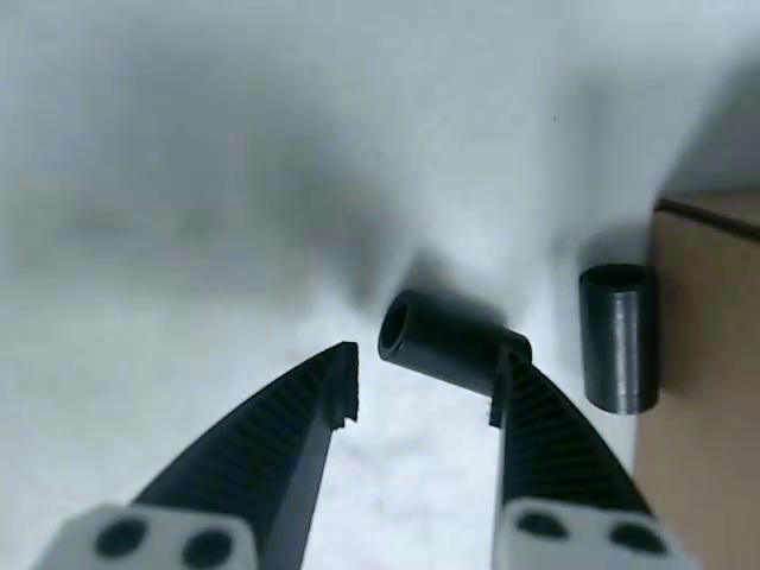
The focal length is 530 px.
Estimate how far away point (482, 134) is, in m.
0.131
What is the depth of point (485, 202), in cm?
13.8
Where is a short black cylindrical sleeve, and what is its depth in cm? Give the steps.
Position in the image: (450, 342)
Endpoints: (443, 379), (466, 314)
Apparent size = sqrt((466 - 443)^2 + (379 - 314)^2) = 69 px
True size ≈ 1.9 cm
Depth = focal length * true size / apparent size = 530 * 1.9 / 69 = 14.6 cm
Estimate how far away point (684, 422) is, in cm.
15.3
